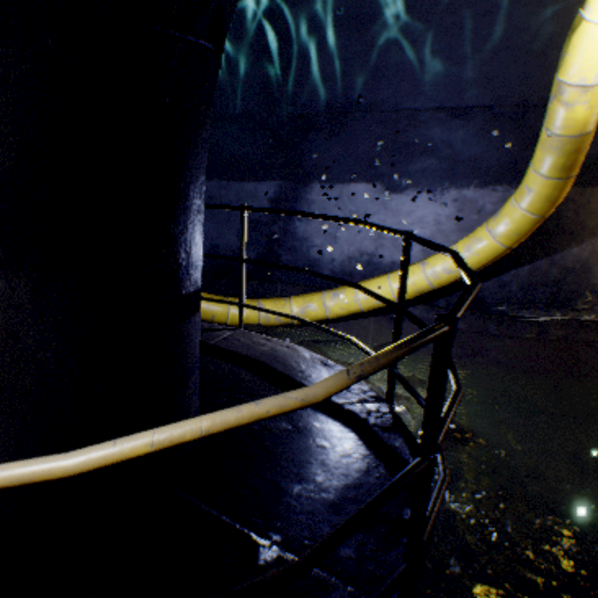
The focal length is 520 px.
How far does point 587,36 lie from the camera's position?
470cm

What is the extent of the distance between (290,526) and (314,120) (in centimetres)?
617

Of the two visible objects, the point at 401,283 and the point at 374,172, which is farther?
the point at 374,172

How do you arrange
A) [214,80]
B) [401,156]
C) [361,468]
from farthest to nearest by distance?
1. [401,156]
2. [361,468]
3. [214,80]

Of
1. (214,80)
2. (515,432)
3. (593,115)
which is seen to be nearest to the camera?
(214,80)

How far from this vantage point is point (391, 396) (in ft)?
12.9

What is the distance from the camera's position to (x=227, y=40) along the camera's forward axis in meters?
7.03

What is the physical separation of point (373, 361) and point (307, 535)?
4.82 ft

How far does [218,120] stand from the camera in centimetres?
779

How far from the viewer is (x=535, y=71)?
633 cm

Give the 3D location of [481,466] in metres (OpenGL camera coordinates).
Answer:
(1.52, -1.46, -4.84)

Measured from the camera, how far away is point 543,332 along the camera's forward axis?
7.20m

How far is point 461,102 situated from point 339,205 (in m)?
1.98

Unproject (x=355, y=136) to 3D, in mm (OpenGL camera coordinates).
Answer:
(694, 2208, -7437)

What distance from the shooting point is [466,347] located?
23.3 feet

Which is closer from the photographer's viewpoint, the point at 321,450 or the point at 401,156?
the point at 321,450

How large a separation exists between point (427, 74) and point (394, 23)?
712mm

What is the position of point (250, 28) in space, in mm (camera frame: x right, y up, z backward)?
(-680, 3506, -6874)

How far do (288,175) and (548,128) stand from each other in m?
3.56

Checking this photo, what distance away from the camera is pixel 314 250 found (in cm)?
812

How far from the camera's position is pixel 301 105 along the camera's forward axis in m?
7.53

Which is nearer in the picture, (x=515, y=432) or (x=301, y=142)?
(x=515, y=432)

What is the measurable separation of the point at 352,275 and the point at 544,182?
9.53 feet
